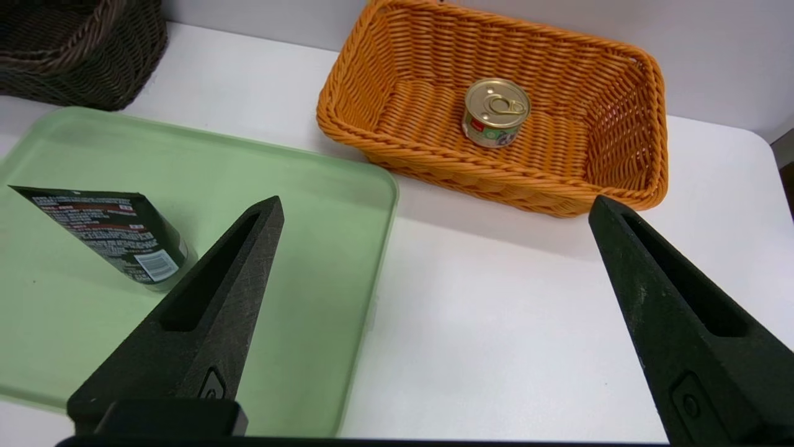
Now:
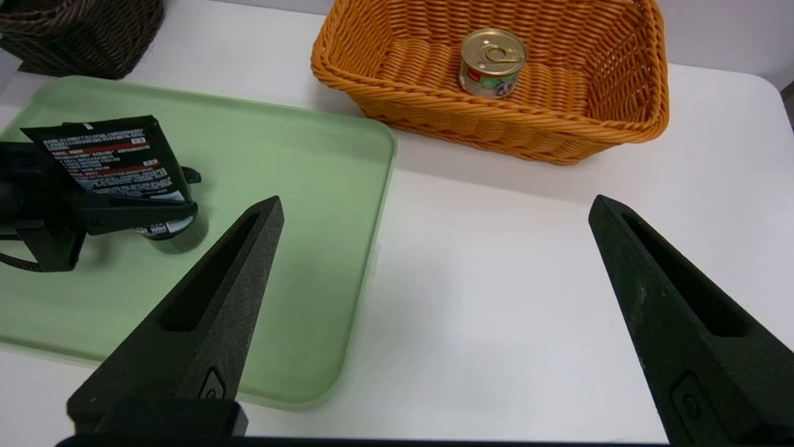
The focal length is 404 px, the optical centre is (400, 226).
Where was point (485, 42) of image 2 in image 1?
[489, 92]
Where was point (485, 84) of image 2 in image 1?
[488, 135]
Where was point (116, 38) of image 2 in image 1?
[119, 72]
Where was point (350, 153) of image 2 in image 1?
[352, 198]
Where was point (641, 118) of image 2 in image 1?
[641, 183]
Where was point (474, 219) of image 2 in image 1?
[473, 272]
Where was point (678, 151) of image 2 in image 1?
[674, 206]
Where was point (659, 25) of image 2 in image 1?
[660, 87]
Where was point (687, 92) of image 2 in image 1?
[684, 145]
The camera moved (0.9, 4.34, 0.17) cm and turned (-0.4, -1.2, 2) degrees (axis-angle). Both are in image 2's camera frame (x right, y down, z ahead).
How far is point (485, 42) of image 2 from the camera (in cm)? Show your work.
In image 1: (489, 92)
Lens distortion: small
Without the rotation = (489, 92) rotated by (0.4, 1.2, -2) degrees = (493, 85)
Shift in y = 85 - 42 = 43 px
Pixels from centre = 85 - 226 = -141 px
Depth = (focal length * move down - pixels from centre * move ahead) / shift = (404 * 4.34 - (-141) * 0.17) / 43 = (1753.36 - (-23.97)) / 43 = 1777.33 / 43 = 41.3 cm
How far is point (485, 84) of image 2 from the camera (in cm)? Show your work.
In image 1: (488, 135)
Lens distortion: small
Without the rotation = (488, 135) rotated by (0.4, 1.2, -2) degrees = (494, 128)
Shift in y = 128 - 84 = 44 px
Pixels from centre = 128 - 226 = -98 px
Depth = (focal length * move down - pixels from centre * move ahead) / shift = (404 * 4.34 - (-98) * 0.17) / 44 = (1753.36 - (-16.66)) / 44 = 1770.02 / 44 = 40.2 cm
